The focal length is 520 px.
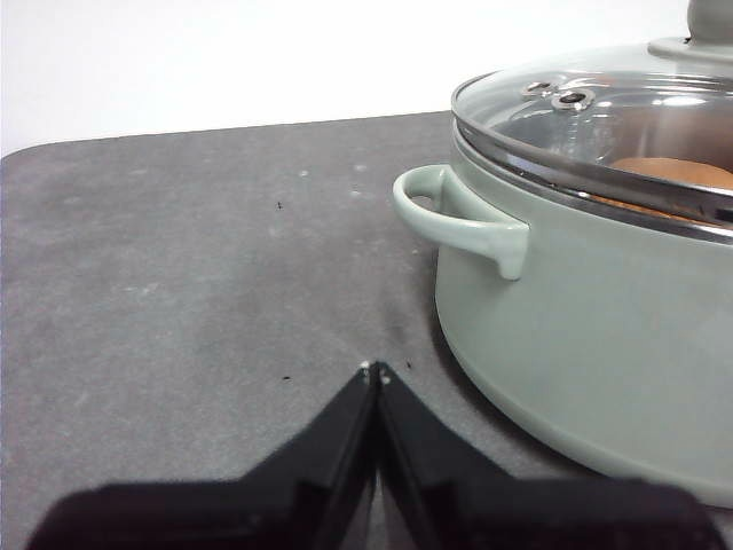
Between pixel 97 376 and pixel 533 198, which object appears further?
pixel 97 376

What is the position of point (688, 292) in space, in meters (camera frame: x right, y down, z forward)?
(0.101, 0.005, 0.168)

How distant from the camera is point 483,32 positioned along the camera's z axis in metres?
0.730

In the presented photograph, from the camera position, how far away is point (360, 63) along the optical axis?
28.36 inches

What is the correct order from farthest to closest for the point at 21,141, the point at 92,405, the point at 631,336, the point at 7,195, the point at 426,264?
1. the point at 21,141
2. the point at 7,195
3. the point at 426,264
4. the point at 92,405
5. the point at 631,336

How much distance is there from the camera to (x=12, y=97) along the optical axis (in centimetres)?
65.5

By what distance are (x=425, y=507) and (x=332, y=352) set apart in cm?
25.8

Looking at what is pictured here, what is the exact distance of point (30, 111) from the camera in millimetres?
667

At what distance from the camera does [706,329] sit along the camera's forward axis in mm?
170

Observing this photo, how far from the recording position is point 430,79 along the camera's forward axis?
75.1 cm

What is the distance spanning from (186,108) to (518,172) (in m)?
0.620

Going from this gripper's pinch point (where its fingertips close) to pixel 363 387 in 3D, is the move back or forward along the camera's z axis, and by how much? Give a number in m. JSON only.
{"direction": "back", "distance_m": 0.020}

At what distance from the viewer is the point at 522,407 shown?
0.773ft

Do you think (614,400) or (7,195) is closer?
(614,400)

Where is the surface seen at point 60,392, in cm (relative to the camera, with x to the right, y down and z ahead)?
(-18.3, 6.8, 30.3)

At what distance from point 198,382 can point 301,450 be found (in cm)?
24.1

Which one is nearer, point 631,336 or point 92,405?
point 631,336

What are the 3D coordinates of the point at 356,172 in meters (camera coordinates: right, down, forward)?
(-0.021, -0.114, 0.573)

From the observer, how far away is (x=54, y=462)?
0.263m

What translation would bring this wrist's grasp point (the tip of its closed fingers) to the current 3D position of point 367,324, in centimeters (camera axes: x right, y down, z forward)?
(-0.5, 0.6, 21.5)

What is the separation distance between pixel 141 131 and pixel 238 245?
0.373 metres

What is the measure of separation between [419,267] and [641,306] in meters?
0.234

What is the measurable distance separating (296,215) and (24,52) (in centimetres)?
43.9

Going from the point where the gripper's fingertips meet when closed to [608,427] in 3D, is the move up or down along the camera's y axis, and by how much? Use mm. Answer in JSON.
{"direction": "down", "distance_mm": 33}

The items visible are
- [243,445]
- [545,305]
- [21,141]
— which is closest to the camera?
[545,305]

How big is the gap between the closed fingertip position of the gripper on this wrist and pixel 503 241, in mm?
92

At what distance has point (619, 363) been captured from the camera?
193 mm
